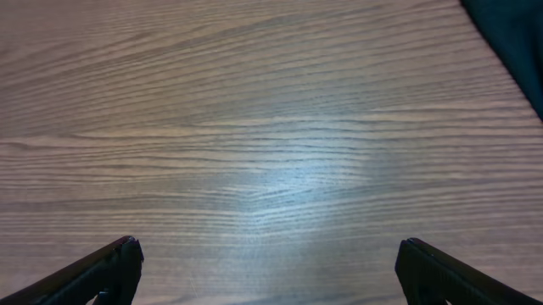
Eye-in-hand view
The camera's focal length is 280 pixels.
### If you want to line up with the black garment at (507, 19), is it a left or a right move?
right

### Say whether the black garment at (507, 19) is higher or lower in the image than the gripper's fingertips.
higher

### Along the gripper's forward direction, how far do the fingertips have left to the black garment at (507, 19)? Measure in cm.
about 21.8cm

